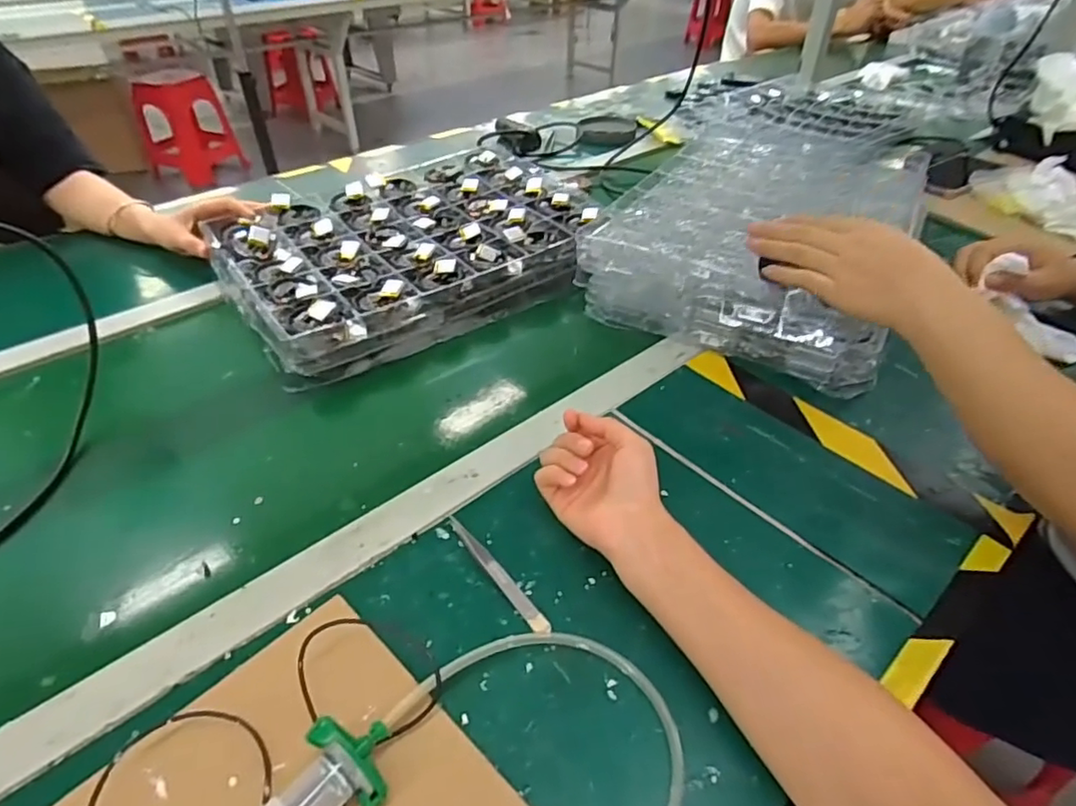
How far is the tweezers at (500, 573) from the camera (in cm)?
41.8
